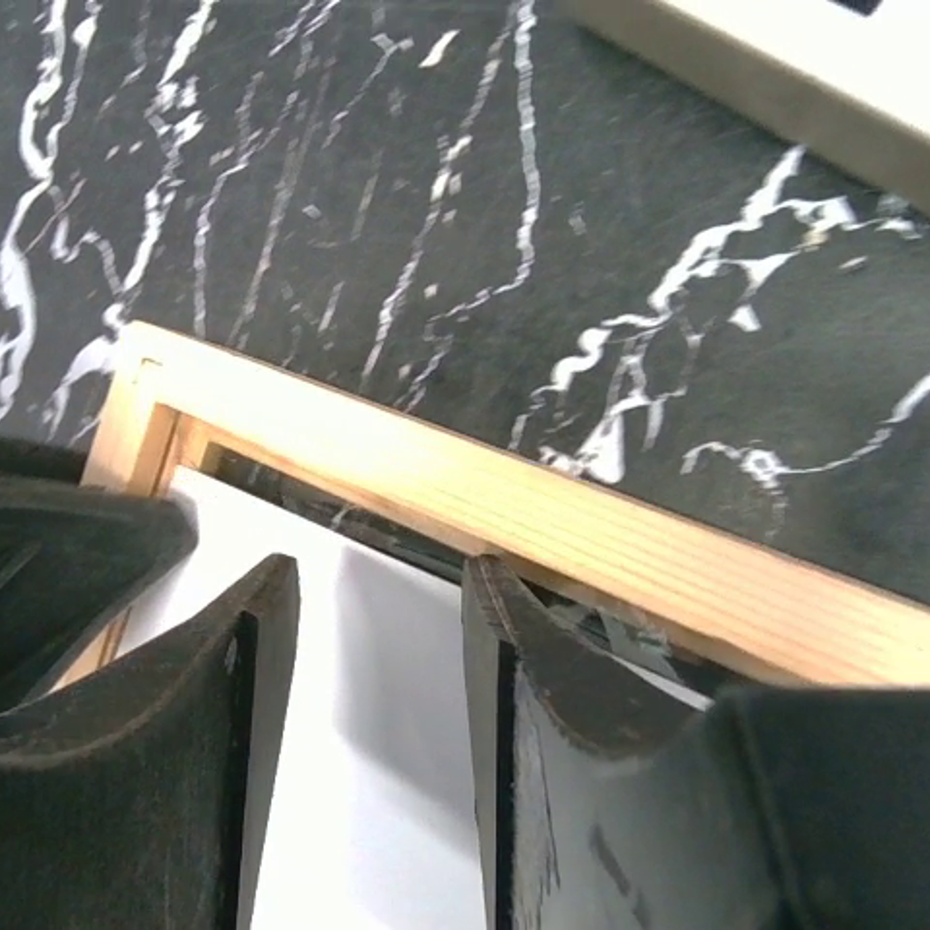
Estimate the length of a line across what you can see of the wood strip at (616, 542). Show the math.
Physical size ≈ 1.7 cm
Endpoints: (595, 598), (632, 500)
Apparent size = √((632 − 595)² + (598 − 500)²) = 105 px
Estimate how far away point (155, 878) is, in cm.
7.0
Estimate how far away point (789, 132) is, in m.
0.14
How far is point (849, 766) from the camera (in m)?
0.03
